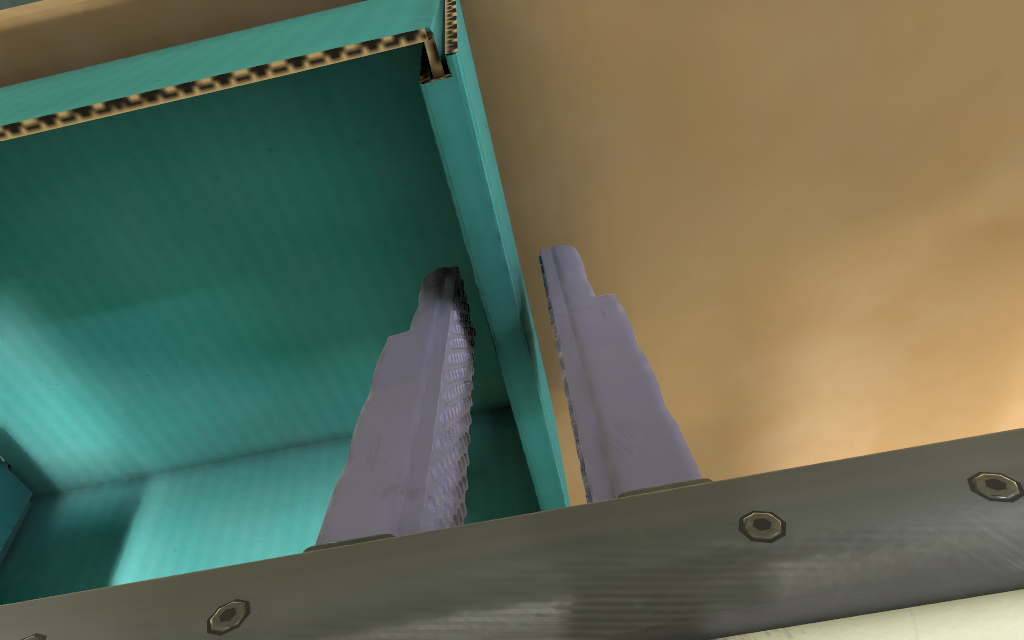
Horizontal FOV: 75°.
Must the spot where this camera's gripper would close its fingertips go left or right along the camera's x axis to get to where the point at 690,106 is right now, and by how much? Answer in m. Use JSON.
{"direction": "right", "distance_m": 0.062}

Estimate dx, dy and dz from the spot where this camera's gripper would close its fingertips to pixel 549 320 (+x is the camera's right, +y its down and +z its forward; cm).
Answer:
(1.7, 0.9, 6.6)

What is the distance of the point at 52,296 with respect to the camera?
24.7 cm

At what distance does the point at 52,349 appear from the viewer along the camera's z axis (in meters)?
0.261

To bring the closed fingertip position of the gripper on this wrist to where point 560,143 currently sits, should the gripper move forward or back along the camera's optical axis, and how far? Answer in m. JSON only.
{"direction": "forward", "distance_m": 0.020}

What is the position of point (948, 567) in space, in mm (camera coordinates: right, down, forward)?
(40, 23, 61)

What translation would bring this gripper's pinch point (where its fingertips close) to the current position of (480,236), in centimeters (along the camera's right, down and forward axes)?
(-0.6, -1.1, -5.0)

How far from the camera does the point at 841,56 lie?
8.53 inches

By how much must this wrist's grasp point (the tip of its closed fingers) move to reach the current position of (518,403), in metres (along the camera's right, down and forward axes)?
(0.004, 0.033, -0.015)

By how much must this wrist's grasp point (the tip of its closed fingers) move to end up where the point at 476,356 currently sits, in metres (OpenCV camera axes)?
(-0.013, 0.024, 0.071)

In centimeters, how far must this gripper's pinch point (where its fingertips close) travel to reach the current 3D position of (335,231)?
7.3

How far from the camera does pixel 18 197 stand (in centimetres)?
22.2

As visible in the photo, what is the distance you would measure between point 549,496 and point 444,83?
0.455 ft

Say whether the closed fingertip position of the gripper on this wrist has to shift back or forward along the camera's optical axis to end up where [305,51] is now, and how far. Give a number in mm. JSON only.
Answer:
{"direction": "back", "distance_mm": 73}

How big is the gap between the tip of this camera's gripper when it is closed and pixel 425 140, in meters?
0.059

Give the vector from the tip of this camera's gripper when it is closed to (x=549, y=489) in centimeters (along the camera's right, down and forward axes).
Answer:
(1.4, 6.4, 1.0)

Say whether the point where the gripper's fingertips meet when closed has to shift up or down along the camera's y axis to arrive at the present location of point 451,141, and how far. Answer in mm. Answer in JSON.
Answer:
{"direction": "up", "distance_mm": 30}

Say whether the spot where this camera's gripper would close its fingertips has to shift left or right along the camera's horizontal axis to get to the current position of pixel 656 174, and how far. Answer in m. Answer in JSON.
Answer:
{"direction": "right", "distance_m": 0.054}
